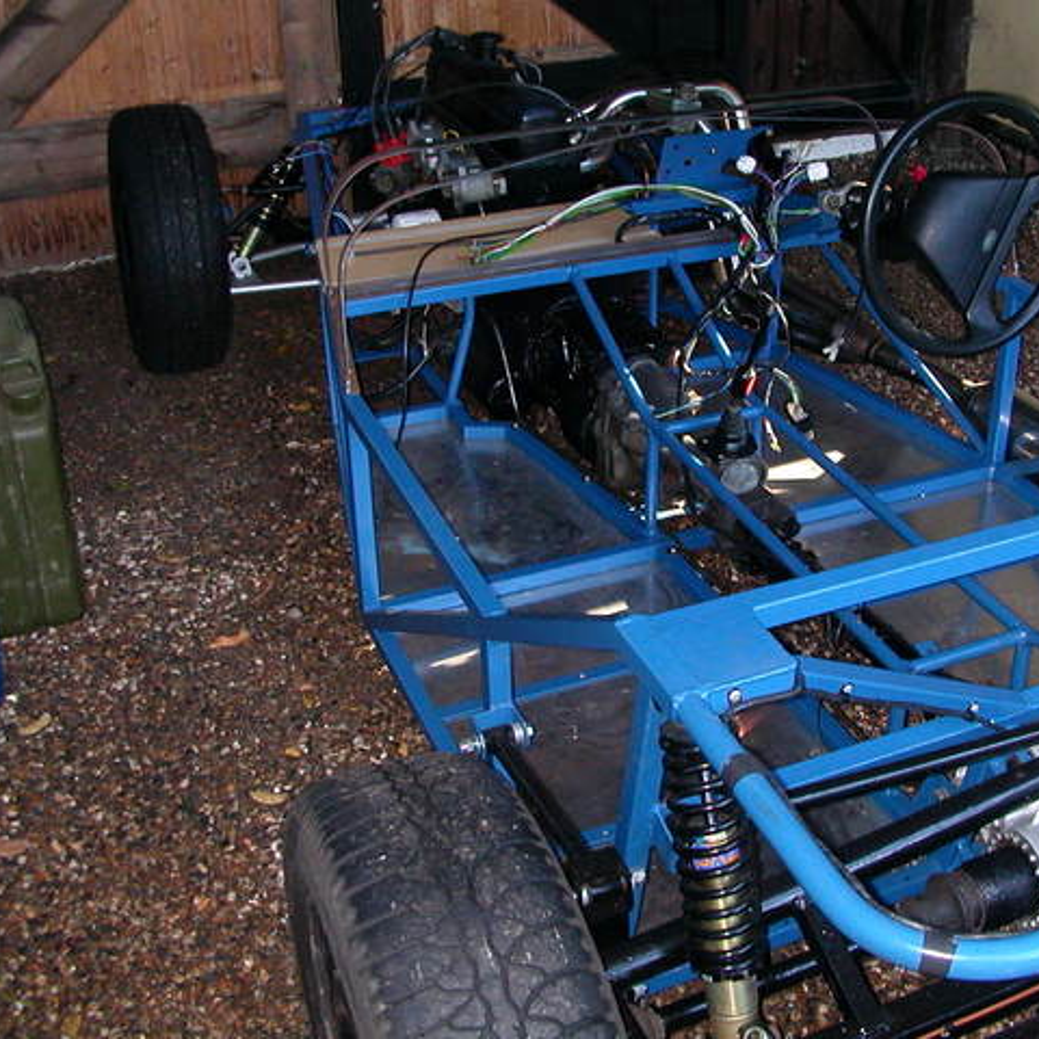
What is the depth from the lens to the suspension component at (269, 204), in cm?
341.0
